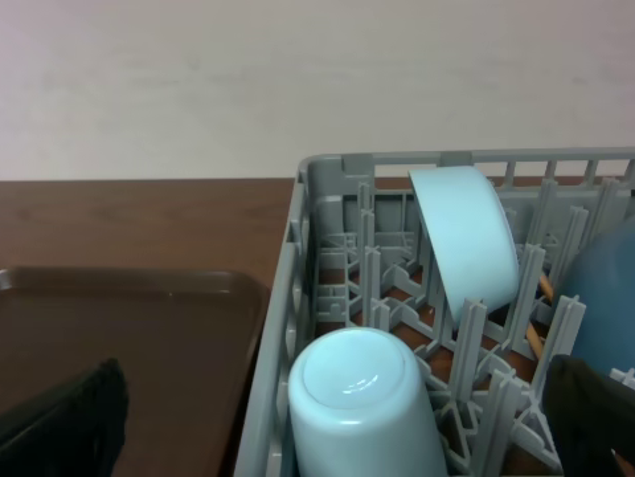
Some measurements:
[request] What planar nudge makes the fingers point straight at the light blue cup @ [363, 419] (cm)? No need to be exact.
[reply] right: 1, down: 6
[request] What distance along the pointing axis separates the jaws from the light blue cup @ [363, 419] (cm)? No need to be exact. Just the number.
[reply] 4
[request] How far left or right of the fingertips is the brown tray @ [31, 323] (cm)? No need to be exact.
[reply] left: 25
[request] What forward distance along the gripper's pointing direction separates the fingertips from the brown tray @ [31, 323] (cm)? No need to be exact. Just the number.
[reply] 23
